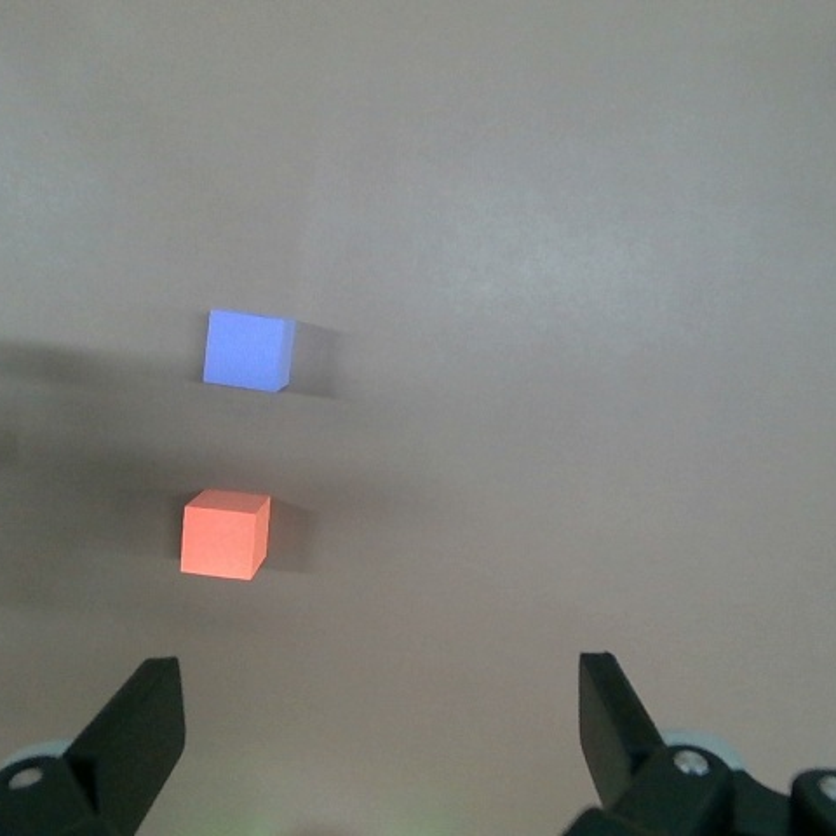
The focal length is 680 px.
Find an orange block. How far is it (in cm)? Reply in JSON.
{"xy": [225, 523], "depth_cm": 57.8}
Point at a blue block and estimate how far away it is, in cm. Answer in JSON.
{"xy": [249, 349], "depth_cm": 54.9}
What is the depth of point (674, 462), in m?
0.63
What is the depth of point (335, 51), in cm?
57.0
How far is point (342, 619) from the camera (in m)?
0.66
